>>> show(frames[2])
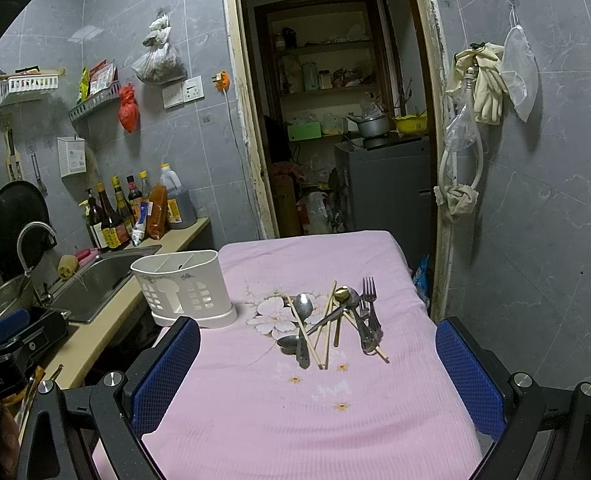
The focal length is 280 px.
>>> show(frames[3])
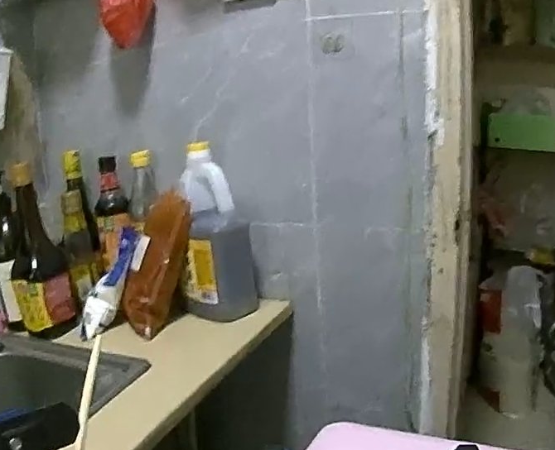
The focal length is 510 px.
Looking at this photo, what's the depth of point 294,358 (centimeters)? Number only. 80.9
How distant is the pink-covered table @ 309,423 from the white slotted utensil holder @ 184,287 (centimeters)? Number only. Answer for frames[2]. 29.8
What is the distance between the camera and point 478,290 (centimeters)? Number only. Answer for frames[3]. 152.1
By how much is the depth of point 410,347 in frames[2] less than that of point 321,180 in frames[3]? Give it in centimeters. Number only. 36.5
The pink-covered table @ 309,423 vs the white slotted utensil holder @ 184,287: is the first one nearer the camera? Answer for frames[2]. Yes.
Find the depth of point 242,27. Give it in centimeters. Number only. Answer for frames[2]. 80.0
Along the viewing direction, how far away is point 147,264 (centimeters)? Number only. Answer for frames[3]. 71.2
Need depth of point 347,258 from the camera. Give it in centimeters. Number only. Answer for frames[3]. 73.0
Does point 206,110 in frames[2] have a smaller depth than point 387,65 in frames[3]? No.
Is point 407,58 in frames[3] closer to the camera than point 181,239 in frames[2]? Yes.
